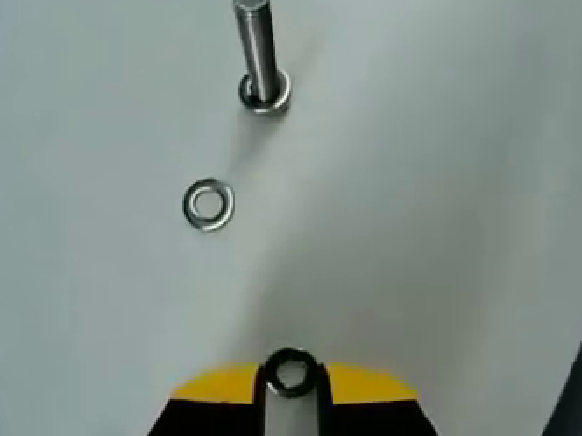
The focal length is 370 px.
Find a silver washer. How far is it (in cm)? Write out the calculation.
Pixel: (202, 221)
Opposite edges: (208, 179), (208, 232)
Span in the image = 232 - 179 = 53 px
Actual span: about 2.0 cm
Distance = focal length * actual span / span in the image = 370 * 2.0 / 53 = 14.0 cm
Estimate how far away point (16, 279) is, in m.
0.135
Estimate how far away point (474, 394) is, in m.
0.120
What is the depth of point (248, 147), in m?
0.142
